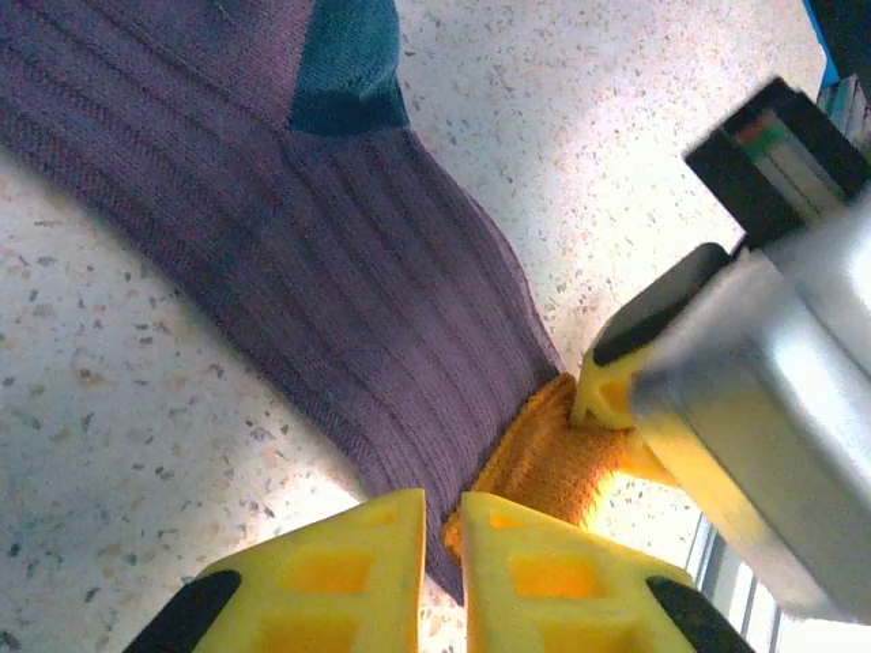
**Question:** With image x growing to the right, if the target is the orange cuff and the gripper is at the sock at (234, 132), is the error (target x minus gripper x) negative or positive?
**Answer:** Positive.

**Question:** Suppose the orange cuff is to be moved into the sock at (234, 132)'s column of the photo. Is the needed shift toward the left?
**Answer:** Yes.

